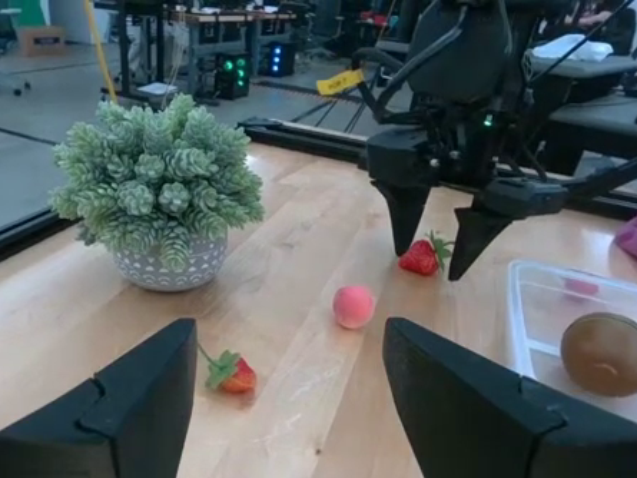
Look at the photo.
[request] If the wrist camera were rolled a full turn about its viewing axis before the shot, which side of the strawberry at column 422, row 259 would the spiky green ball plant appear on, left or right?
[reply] left
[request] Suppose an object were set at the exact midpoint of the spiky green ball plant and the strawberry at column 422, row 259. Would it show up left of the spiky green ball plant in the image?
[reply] no
